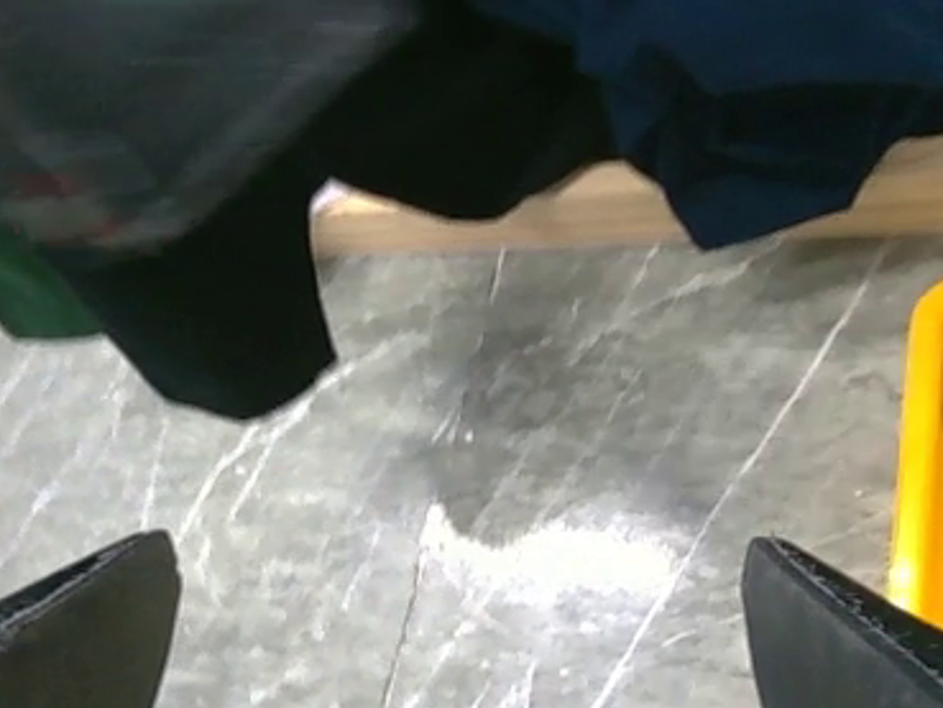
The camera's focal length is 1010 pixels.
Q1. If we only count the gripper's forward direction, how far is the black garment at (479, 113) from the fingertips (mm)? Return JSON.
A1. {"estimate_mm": 363}

